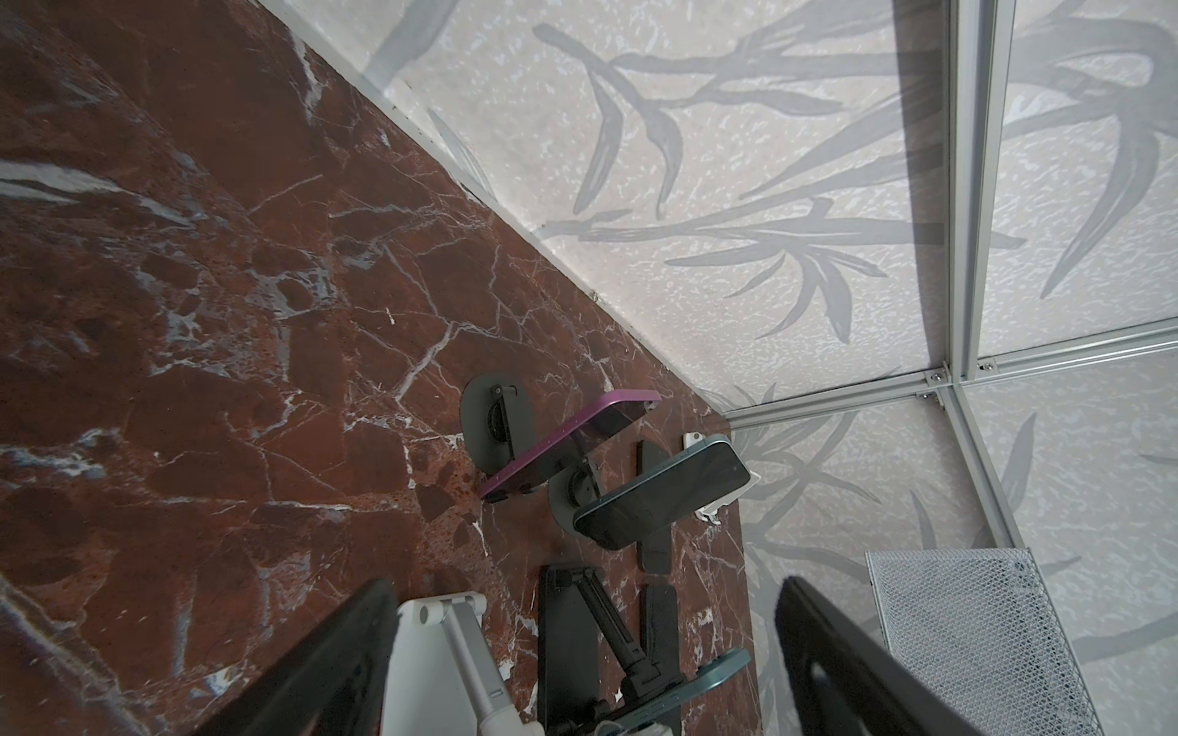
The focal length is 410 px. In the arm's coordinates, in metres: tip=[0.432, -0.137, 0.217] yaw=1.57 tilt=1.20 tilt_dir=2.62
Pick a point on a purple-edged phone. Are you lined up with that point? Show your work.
Purple-edged phone: pixel (623, 405)
Going straight down, the gripper lands at: (254, 603)
Offset right in the image ≈ 0.123 m
Offset up in the image ≈ 0.102 m
Image right, in the arm's axes = (cos(yaw), sin(yaw)) = (cos(1.57), sin(1.57)) = (0.001, 1.000)
Image up, in the arm's axes = (-sin(yaw), cos(yaw)) = (-1.000, 0.001)
Move = offset right * image right + offset up * image up = 0.123 * (0.001, 1.000) + 0.102 * (-1.000, 0.001) = (-0.102, 0.123) m
New position = tip + move = (0.432, -0.137) + (-0.102, 0.123) = (0.330, -0.014) m
Distance to move = sqrt((-0.102)^2 + 0.123^2) = 0.160 m
Lined up (within 0.02 m)? 0.160 >= 0.02, so no
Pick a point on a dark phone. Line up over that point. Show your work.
Dark phone: pixel (705, 471)
Going straight down, the gripper lands at: (254, 603)
Offset right in the image ≈ 0.239 m
Offset up in the image ≈ 0.085 m
Image right, in the arm's axes = (cos(yaw), sin(yaw)) = (cos(1.57), sin(1.57)) = (0.001, 1.000)
Image up, in the arm's axes = (-sin(yaw), cos(yaw)) = (-1.000, 0.001)
Move = offset right * image right + offset up * image up = 0.239 * (0.001, 1.000) + 0.085 * (-1.000, 0.001) = (-0.085, 0.239) m
New position = tip + move = (0.432, -0.137) + (-0.085, 0.239) = (0.347, 0.102) m
Distance to move = sqrt((-0.085)^2 + 0.239^2) = 0.254 m
Lined up already (within 0.02 m)? 0.254 >= 0.02, so no
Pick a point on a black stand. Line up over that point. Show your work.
Black stand: pixel (578, 611)
Going straight down, the gripper lands at: (254, 603)
Offset right in the image ≈ 0.251 m
Offset up in the image ≈ -0.010 m
Image right, in the arm's axes = (cos(yaw), sin(yaw)) = (cos(1.57), sin(1.57)) = (0.001, 1.000)
Image up, in the arm's axes = (-sin(yaw), cos(yaw)) = (-1.000, 0.001)
Move = offset right * image right + offset up * image up = 0.251 * (0.001, 1.000) + (-0.010) * (-1.000, 0.001) = (0.010, 0.251) m
New position = tip + move = (0.432, -0.137) + (0.010, 0.251) = (0.442, 0.114) m
Distance to move = sqrt(0.010^2 + 0.251^2) = 0.251 m
Lined up already (within 0.02 m)? 0.251 >= 0.02, so no
